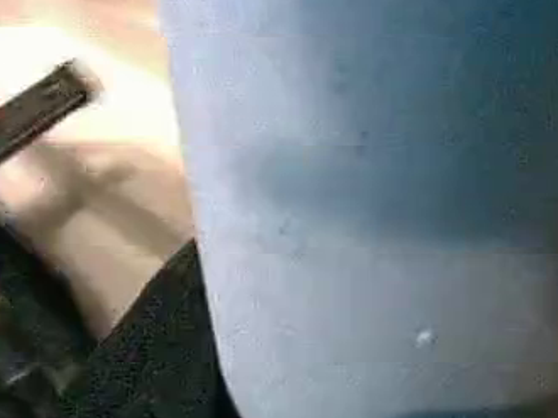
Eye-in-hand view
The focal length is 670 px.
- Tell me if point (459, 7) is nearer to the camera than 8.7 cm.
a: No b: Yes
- b
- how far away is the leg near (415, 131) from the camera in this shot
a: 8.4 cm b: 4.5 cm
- b
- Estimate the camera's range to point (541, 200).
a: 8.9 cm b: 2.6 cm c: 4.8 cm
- c
